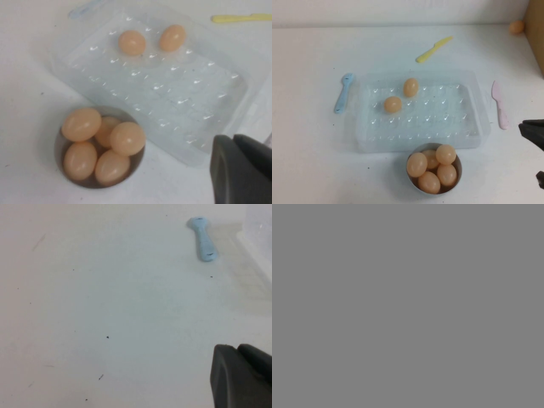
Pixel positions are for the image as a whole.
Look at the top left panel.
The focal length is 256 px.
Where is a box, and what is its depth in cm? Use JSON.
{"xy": [178, 102], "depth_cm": 43.8}
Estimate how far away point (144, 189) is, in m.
0.36
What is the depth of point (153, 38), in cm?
51.6
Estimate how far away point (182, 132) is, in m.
0.41
